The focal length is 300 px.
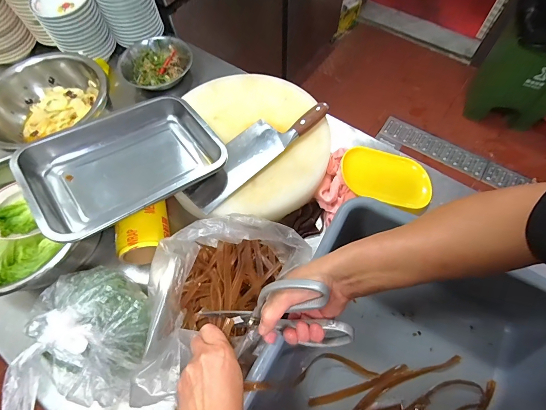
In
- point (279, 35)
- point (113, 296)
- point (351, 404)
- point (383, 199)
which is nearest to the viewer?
point (113, 296)

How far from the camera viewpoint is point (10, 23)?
710 millimetres

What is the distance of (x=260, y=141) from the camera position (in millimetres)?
618

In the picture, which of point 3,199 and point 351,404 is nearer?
point 351,404

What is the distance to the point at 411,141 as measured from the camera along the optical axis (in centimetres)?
177.4

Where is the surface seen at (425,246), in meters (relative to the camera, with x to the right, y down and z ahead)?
(0.156, 0.043, 0.304)

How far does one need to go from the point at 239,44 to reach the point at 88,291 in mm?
1435

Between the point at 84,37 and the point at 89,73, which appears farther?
the point at 84,37

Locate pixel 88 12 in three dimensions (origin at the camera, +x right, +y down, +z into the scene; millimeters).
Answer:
(-423, -443, 684)

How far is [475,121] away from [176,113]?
1916mm

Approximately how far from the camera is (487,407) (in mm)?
444

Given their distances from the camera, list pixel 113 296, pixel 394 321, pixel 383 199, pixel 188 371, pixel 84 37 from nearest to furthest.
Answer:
pixel 188 371 → pixel 113 296 → pixel 394 321 → pixel 383 199 → pixel 84 37

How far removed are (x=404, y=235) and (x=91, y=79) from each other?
71.0 cm

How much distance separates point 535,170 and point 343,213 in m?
1.742

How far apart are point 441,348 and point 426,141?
1.524 metres

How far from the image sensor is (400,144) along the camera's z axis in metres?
1.758

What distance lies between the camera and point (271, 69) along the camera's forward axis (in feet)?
5.263

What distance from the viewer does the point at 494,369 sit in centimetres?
46.6

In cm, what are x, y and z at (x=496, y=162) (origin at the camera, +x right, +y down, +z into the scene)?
(125.7, -23.9, 167.1)

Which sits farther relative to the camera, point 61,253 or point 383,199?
point 383,199

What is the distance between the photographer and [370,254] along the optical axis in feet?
1.060

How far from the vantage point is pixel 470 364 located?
1.561ft

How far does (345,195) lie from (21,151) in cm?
56.5
